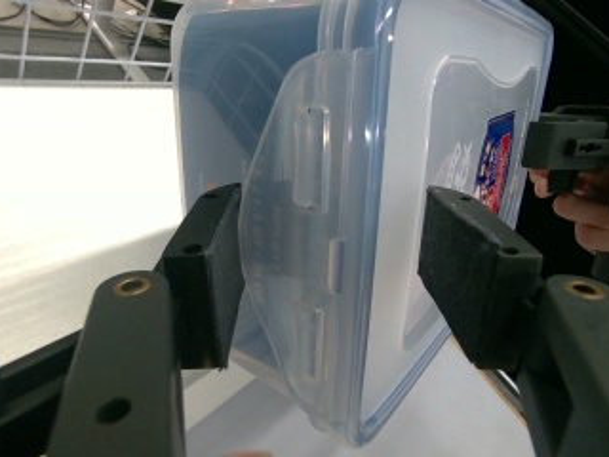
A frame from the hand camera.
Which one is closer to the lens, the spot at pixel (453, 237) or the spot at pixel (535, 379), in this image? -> the spot at pixel (535, 379)
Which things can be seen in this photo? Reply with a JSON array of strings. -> ["clear plastic container with lid", "dark gripper jaws", "white surface", "white wire grid", "person's fingers", "red and blue label"]
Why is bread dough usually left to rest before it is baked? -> Resting gives the yeast time to produce gas, which makes the dough rise.
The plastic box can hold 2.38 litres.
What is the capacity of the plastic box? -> The plastic box has a capacity of 2.38 litres.
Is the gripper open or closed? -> The gripper is open, with its jaws apart.
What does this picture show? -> A gripper's two dark jaws are positioned around the edge of a clear plastic container with a latching lid, with a white surface and a wire grid behind it.
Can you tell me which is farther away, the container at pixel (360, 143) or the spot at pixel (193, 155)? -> the spot at pixel (193, 155)
